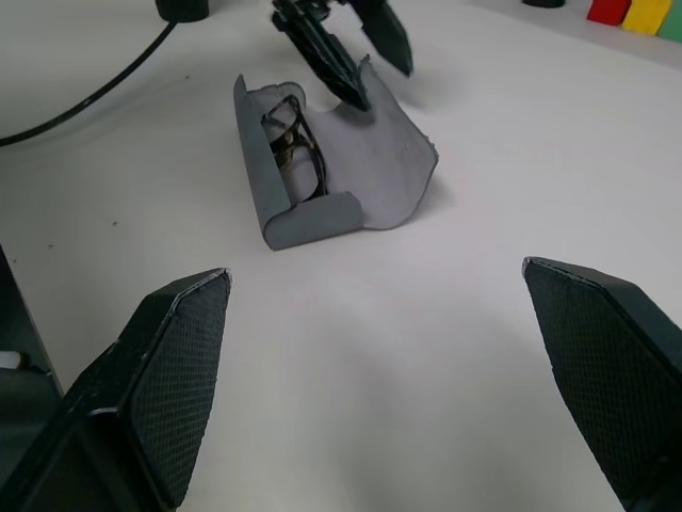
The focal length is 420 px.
Given the spot at <329, 457> and the spot at <394, 219>, return the one farther from the camera.
spot at <394, 219>

So how far away from us is the spot at <646, 451> in this picture, in cm? Leave out the unit.
6.1

The spot at <553, 308> or the spot at <385, 129>: which one is farther away from the camera?
spot at <385, 129>

Find the distance between the spot at <646, 451> and the spot at <385, 129>. [cm] Leave out the unit.
28.4

please estimate depth for the spot at <194, 324>
[cm] Leave out the unit.
7.7

What is the distance between the camera and the spot at <165, 309>, in cm? Leave out the unit.
7.0

